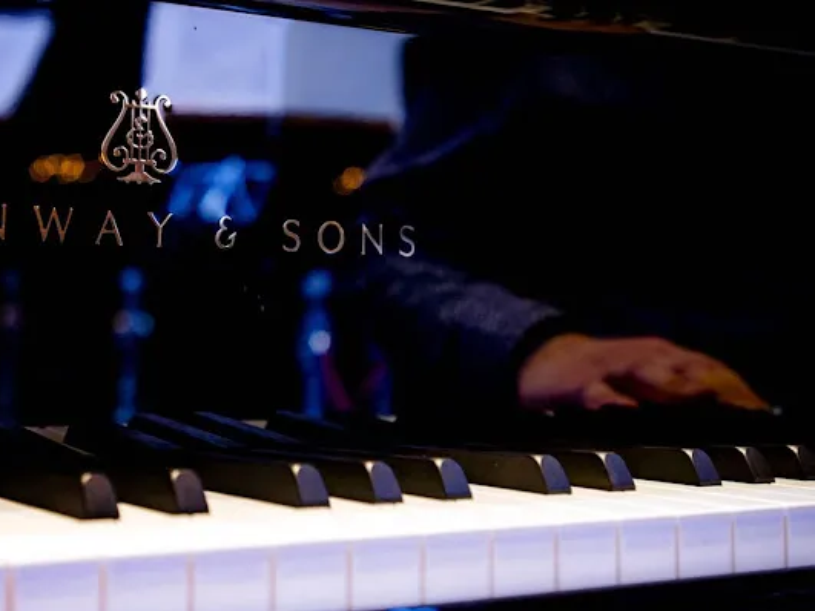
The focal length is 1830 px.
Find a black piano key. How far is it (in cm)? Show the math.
Position in the image: (402, 464)
Edges: (188, 418), (467, 485)
Size in the image = sqrt((467 - 188)^2 + (485 - 418)^2) = 287 px
Physical size ≈ 8.2 cm
Depth = focal length * physical size / size in the image = 1830 * 8.2 / 287 = 52.3 cm
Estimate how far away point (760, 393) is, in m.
0.701
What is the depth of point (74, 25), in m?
0.584
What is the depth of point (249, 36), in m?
0.607
